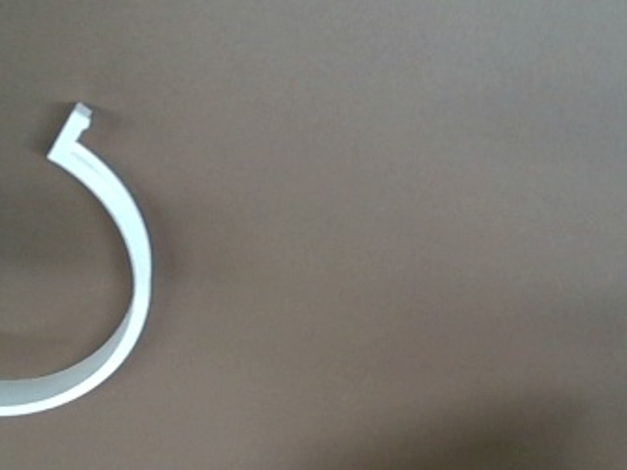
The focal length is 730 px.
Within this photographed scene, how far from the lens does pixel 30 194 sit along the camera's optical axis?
358 mm

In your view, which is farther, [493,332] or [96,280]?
[493,332]

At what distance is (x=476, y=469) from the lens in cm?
48.3

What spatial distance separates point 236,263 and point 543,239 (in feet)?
0.586

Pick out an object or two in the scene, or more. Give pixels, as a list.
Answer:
- ring [140,284]

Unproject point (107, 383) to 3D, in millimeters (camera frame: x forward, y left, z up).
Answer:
(404, 119, -85)

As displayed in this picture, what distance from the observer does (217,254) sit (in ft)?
1.278

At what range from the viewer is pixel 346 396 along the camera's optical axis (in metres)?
0.440

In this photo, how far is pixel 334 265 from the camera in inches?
15.97

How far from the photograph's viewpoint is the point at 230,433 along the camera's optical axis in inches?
17.09

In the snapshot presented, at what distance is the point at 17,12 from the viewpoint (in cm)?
32.8

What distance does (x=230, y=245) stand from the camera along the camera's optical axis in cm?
38.9

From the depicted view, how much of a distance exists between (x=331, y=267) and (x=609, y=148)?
167 mm

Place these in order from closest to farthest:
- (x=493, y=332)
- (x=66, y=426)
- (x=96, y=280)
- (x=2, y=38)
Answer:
1. (x=2, y=38)
2. (x=96, y=280)
3. (x=66, y=426)
4. (x=493, y=332)

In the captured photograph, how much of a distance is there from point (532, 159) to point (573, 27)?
6.9 cm

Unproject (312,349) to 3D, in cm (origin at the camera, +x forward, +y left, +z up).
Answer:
(42.3, 0.1, -6.8)

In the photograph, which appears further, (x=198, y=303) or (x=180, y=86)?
(x=198, y=303)

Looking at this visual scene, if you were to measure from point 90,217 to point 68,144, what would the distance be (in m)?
0.043
